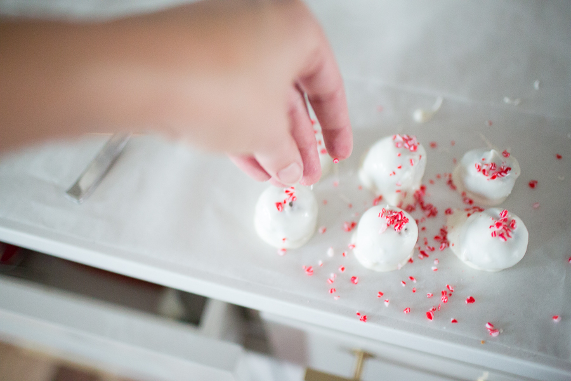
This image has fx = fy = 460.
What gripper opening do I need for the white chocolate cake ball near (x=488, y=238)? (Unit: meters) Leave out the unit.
0.041
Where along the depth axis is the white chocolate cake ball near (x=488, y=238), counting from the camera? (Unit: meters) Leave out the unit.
0.237
